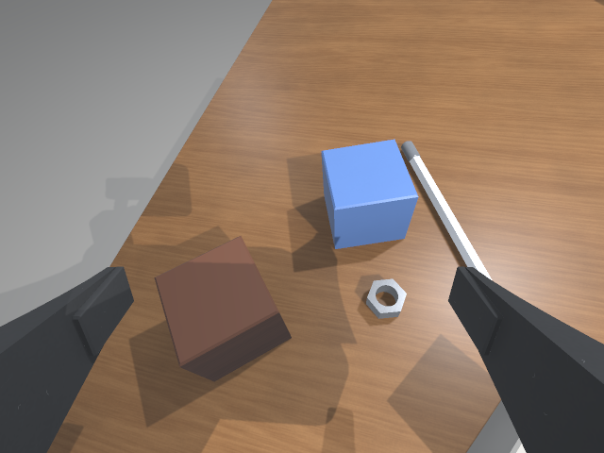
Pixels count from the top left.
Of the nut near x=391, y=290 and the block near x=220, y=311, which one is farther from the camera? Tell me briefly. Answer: The nut is deeper.
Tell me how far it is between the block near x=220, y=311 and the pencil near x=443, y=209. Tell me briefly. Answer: Somewhere around 127 millimetres.
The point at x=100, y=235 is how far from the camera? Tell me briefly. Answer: It's about 1014 millimetres away.
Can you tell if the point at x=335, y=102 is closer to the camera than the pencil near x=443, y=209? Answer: no
